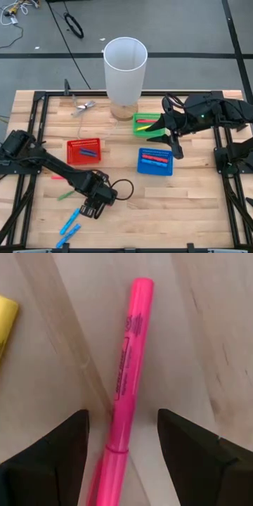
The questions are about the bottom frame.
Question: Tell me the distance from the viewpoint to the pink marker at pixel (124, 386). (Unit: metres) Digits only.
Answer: 0.095

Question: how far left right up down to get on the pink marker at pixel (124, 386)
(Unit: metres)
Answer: left 0.001, then up 0.021

